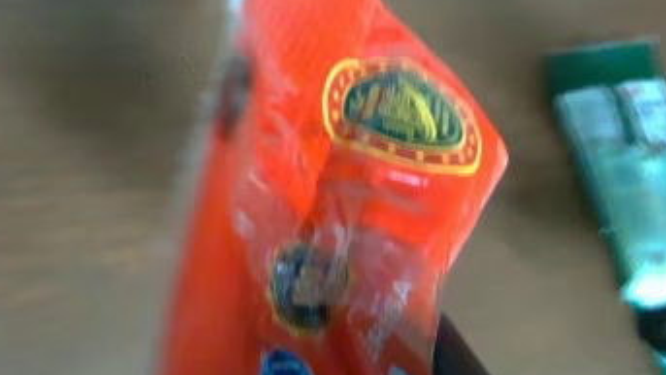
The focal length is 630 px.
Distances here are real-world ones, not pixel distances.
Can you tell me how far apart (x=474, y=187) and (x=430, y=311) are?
0.064ft

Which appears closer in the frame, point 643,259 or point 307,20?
point 307,20

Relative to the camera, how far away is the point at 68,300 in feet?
1.234

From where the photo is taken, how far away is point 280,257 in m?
0.080

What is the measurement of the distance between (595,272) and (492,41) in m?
0.220

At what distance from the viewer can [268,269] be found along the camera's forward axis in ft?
0.258

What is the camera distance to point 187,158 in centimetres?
42.8

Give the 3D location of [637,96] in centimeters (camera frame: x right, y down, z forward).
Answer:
(28.2, -8.5, 58.0)

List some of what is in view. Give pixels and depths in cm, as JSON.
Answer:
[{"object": "packet", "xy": [338, 204], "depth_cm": 8.4}]

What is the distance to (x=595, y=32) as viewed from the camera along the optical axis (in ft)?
2.072

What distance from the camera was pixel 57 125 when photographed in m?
0.399

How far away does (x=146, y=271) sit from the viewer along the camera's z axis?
0.398 metres

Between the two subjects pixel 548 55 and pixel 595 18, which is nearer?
pixel 548 55

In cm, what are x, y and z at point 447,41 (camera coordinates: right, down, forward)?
(10.1, -12.9, 54.9)

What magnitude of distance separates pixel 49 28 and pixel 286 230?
0.397 meters

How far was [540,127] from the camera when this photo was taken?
1.850ft

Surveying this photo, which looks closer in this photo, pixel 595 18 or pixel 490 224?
pixel 490 224

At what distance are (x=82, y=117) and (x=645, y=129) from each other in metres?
0.474
